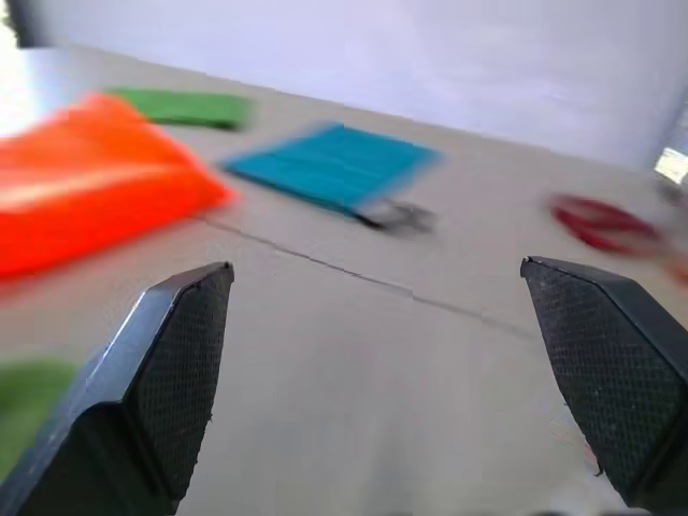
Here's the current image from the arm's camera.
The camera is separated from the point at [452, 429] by 7 inches.
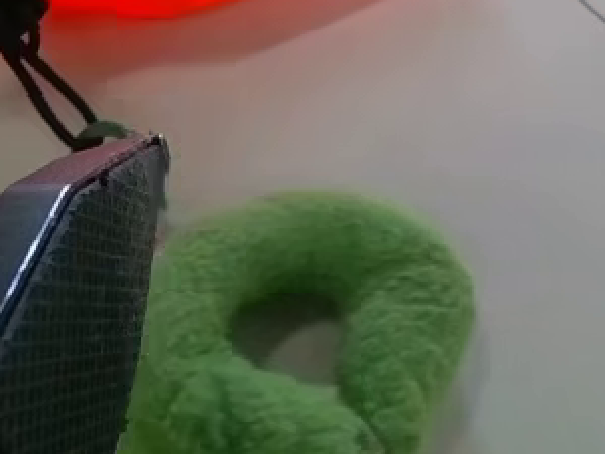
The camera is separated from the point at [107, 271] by 3 inches.
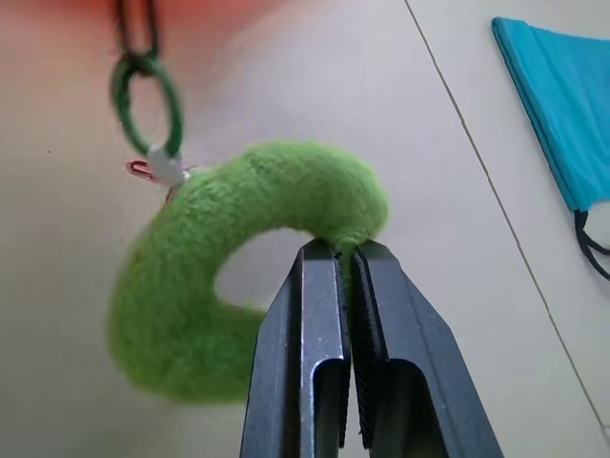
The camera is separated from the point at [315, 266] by 3 inches.
